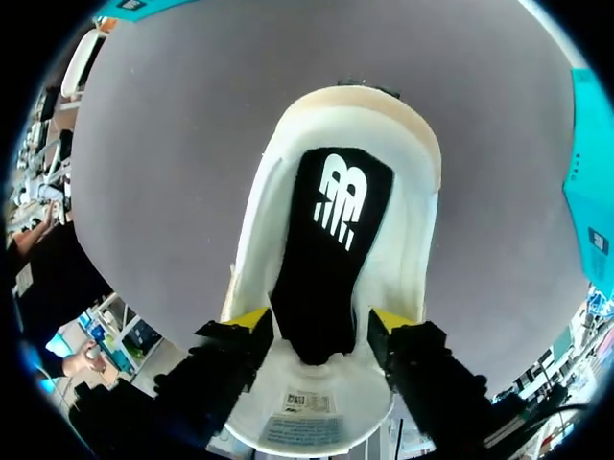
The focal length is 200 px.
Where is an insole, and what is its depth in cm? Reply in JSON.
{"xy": [342, 186], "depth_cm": 12.0}
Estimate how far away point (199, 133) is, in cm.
15.1
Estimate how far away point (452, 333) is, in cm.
21.4
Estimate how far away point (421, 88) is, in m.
0.118
